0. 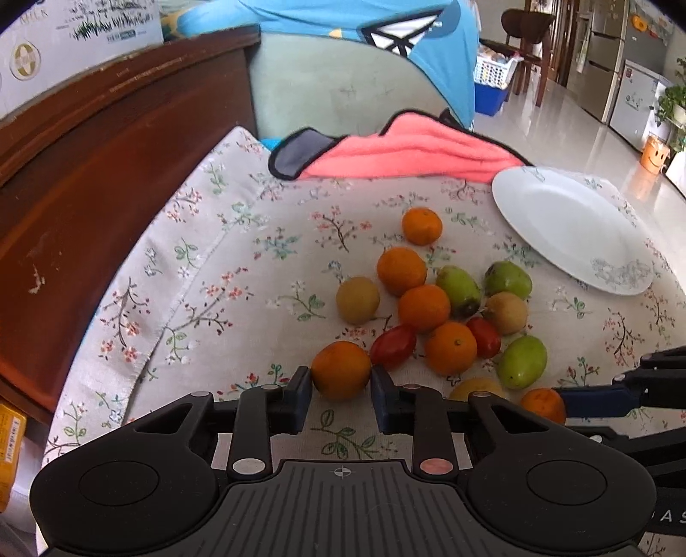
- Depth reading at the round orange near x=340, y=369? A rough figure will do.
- 15 cm
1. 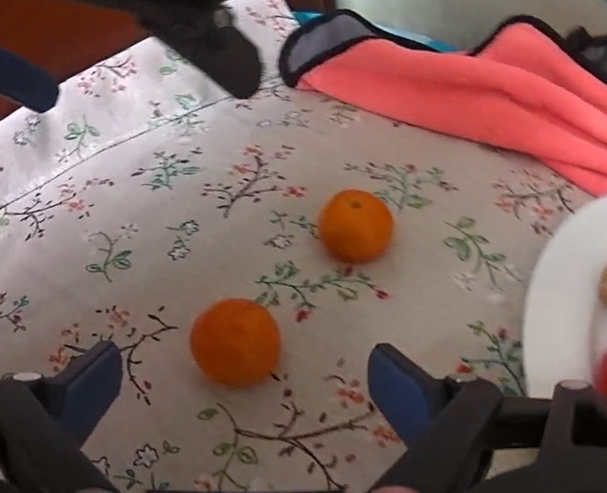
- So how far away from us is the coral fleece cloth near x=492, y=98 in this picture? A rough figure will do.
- 28 cm
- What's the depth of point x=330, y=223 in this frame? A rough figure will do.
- 22 cm
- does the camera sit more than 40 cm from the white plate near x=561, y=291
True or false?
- false
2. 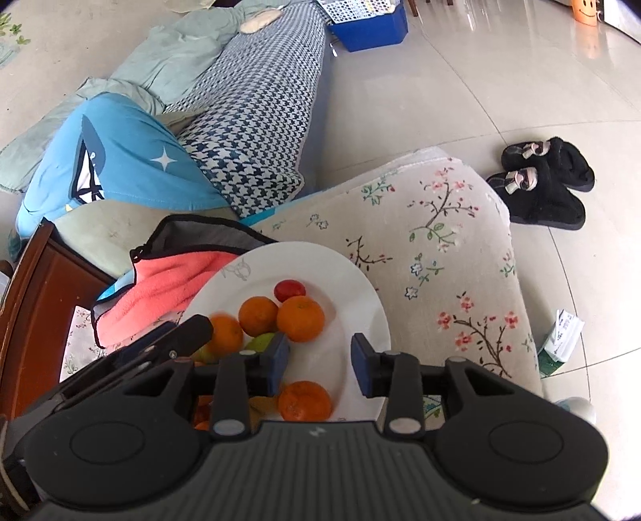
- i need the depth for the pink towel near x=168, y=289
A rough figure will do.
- 31 cm
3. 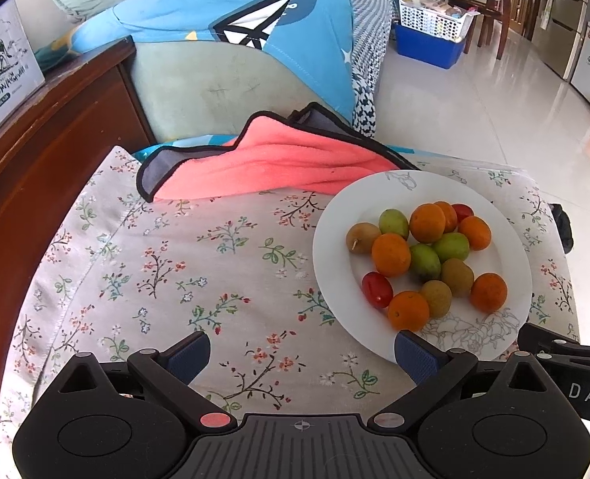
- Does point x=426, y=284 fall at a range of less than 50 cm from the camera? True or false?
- true
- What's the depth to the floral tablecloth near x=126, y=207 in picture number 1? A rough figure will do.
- 26 cm
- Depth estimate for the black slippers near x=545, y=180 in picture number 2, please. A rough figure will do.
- 42 cm
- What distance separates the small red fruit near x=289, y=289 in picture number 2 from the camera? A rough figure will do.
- 22 cm
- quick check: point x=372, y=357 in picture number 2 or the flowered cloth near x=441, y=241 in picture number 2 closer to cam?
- point x=372, y=357 in picture number 2
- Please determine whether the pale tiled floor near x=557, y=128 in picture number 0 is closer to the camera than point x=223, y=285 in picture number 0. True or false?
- false
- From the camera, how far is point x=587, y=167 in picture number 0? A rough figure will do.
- 113 cm
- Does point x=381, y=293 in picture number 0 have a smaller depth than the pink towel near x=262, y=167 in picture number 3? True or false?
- true
